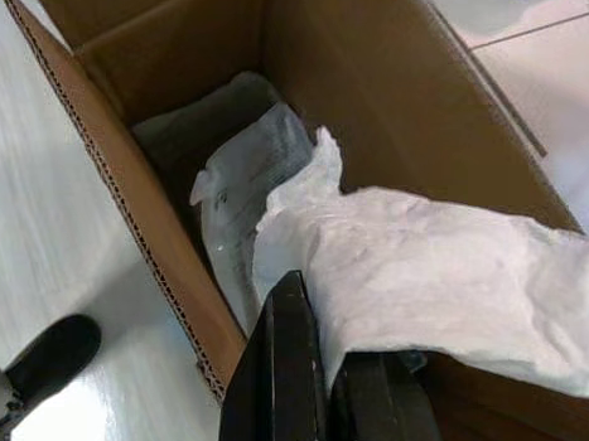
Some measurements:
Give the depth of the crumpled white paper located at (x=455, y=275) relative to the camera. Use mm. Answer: 83
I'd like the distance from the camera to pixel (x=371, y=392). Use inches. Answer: 2.7
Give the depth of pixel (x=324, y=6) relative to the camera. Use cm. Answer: 35.3
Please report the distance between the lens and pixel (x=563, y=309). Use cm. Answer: 8.0
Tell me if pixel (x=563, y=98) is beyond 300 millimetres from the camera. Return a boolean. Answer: True
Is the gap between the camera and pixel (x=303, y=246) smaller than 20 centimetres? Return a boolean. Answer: True
